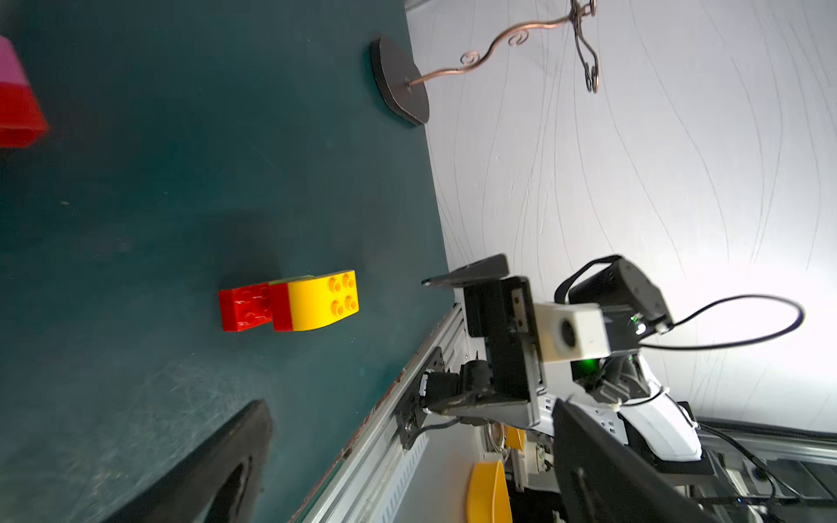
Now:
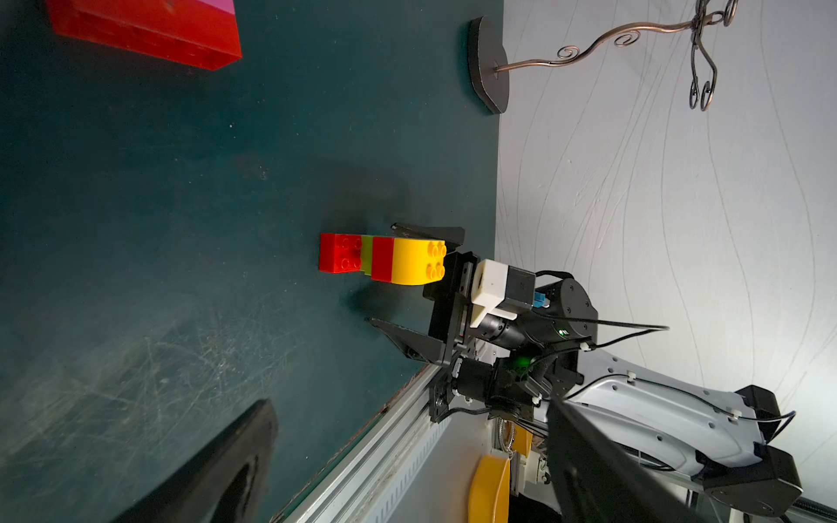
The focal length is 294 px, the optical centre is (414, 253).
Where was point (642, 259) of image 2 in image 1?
[580, 237]
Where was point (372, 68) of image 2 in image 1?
[256, 107]
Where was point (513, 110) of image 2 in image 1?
[435, 118]
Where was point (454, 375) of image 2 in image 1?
[421, 394]
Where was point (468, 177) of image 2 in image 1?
[399, 192]
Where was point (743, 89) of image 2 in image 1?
[631, 67]
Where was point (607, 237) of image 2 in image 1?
[545, 222]
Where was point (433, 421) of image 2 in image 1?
[405, 448]
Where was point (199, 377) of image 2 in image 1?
[64, 500]
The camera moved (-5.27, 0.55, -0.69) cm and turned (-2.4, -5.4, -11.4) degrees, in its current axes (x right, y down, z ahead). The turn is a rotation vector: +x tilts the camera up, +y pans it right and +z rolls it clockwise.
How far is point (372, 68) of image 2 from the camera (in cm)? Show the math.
Match in image 1: (256, 107)
Lens distortion: small, but non-square pixels can throw off triangulation
Depth ≈ 29.0 cm
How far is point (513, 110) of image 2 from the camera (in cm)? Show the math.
Match in image 1: (435, 118)
Lens distortion: small, but non-square pixels can throw off triangulation
Depth ≈ 69.9 cm
